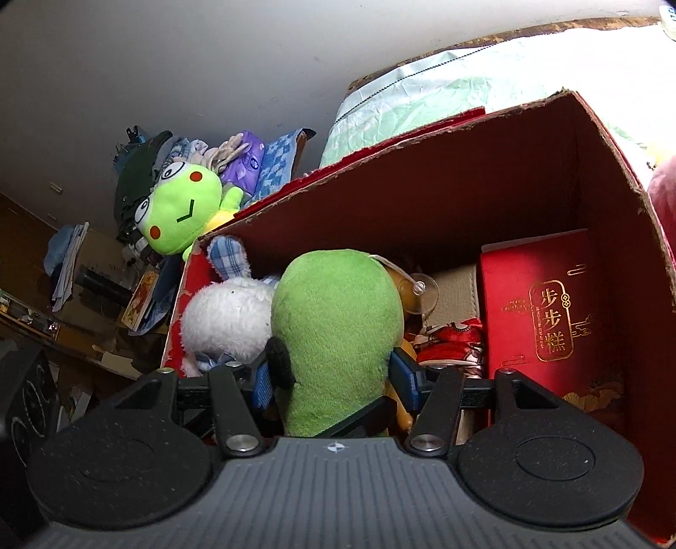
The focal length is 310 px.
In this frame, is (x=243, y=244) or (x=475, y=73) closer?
(x=243, y=244)

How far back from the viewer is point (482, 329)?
0.176 meters

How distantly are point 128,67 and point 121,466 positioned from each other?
85.3 centimetres

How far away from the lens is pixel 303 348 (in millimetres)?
127

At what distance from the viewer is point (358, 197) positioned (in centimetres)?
18.8

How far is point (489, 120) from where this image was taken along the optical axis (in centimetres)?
12.8

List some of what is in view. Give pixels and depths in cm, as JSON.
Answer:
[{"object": "red cardboard box", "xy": [486, 182], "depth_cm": 16.1}, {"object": "green plush", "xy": [338, 334], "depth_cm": 12.5}, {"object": "frog plush", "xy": [182, 211], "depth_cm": 38.8}, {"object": "white bunny", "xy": [228, 321], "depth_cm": 18.9}]

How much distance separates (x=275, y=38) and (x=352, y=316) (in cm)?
57.8

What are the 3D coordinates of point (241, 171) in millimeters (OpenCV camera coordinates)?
(-175, -186, 532)

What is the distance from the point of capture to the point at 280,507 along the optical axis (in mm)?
39

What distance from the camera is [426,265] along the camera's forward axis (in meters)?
0.228

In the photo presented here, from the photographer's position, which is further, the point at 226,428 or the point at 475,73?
the point at 475,73

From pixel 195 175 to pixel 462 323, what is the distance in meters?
0.388

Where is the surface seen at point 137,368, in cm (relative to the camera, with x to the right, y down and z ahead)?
(-90.7, 42.5, 117.2)

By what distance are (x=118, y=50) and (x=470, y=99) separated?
2.502 feet

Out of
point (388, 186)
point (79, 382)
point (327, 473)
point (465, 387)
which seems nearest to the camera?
point (327, 473)

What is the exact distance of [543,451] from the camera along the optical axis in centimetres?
4.6

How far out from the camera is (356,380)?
0.123 metres
